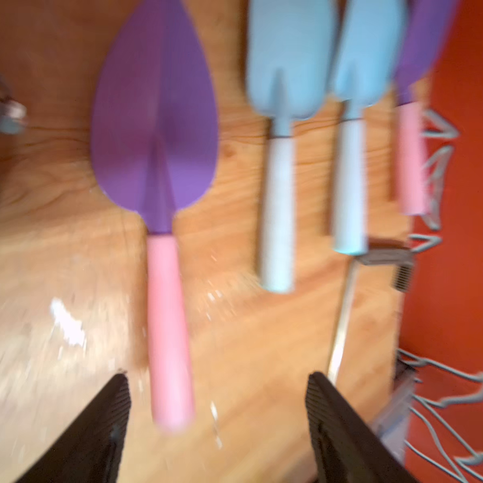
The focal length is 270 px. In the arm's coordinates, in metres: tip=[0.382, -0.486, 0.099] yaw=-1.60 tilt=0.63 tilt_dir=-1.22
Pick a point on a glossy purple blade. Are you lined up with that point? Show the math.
Glossy purple blade: at (153, 126)
Spot straight below the gripper: (136, 291)
Offset right in the picture ≈ 0.013 m
Offset up in the picture ≈ 0.089 m
Picture right, in the arm's axes = (cos(yaw), sin(yaw)) = (cos(-1.60), sin(-1.60)) = (-0.029, -1.000)
Picture up, in the arm's axes = (-sin(yaw), cos(yaw)) = (1.000, -0.029)
Move = offset right * picture right + offset up * picture up = 0.013 * (-0.029, -1.000) + 0.089 * (1.000, -0.029) = (0.089, -0.016) m
Target = tip + move = (0.382, -0.486) + (0.089, -0.016) = (0.471, -0.502) m
Distance to move = sqrt(0.089^2 + (-0.016)^2) = 0.090 m
Lined up (within 0.02 m)? 0.090 >= 0.02, so no
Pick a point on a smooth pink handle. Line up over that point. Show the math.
Smooth pink handle: at (411, 146)
Spot straight below the gripper: (136, 291)
Offset right in the picture ≈ 0.275 m
Offset up in the picture ≈ 0.084 m
Picture right, in the arm's axes = (cos(yaw), sin(yaw)) = (cos(-1.60), sin(-1.60)) = (-0.029, -1.000)
Picture up, in the arm's axes = (-sin(yaw), cos(yaw)) = (1.000, -0.029)
Move = offset right * picture right + offset up * picture up = 0.275 * (-0.029, -1.000) + 0.084 * (1.000, -0.029) = (0.076, -0.277) m
Target = tip + move = (0.382, -0.486) + (0.076, -0.277) = (0.458, -0.763) m
Distance to move = sqrt(0.076^2 + (-0.277)^2) = 0.287 m
Lined up before the move (within 0.02 m)? 0.287 >= 0.02, so no
